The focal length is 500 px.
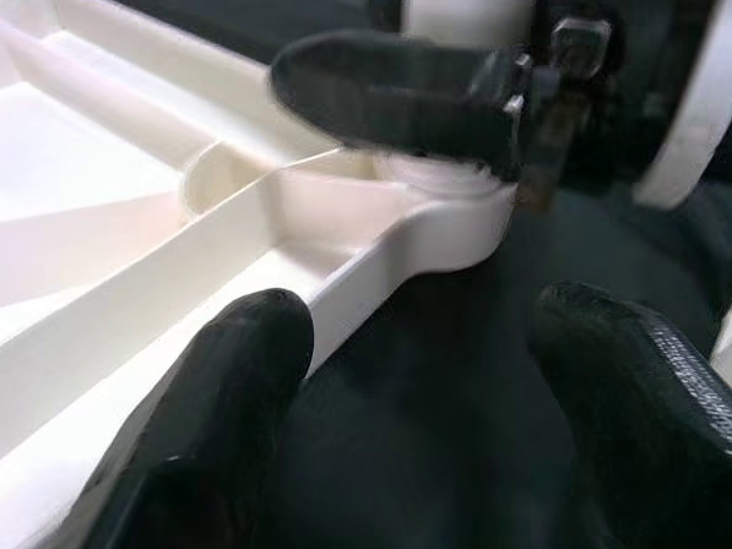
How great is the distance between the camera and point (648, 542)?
6.3cm

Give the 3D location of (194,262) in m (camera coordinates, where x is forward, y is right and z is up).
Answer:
(0.149, -0.051, 0.003)

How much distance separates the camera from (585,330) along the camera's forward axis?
0.078 metres

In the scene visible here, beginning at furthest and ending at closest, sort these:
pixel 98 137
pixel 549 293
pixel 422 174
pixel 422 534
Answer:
pixel 98 137 > pixel 422 174 > pixel 422 534 > pixel 549 293

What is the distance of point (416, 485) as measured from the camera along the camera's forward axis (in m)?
0.128

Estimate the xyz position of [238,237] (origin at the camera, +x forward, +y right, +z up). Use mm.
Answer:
(159, -40, 12)

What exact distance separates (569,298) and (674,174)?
41mm

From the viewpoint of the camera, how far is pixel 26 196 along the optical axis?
0.190 metres

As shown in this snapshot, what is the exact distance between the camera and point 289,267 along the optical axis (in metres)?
0.168

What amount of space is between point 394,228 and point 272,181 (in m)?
0.049

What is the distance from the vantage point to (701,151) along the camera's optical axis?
0.314ft

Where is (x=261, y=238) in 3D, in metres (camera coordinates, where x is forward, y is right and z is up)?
(0.167, -0.035, 0.012)

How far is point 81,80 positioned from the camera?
0.744 feet

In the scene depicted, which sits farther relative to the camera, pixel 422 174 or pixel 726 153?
pixel 422 174

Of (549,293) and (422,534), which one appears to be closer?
(549,293)

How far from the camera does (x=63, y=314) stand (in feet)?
0.401

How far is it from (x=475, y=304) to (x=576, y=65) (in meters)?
0.089

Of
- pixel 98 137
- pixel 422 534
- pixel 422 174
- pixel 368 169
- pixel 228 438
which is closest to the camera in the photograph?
pixel 228 438

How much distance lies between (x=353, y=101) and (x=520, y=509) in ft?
0.364

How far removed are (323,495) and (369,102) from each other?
3.83 inches

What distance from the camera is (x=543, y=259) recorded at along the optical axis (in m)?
0.186

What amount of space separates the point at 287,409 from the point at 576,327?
0.053 meters
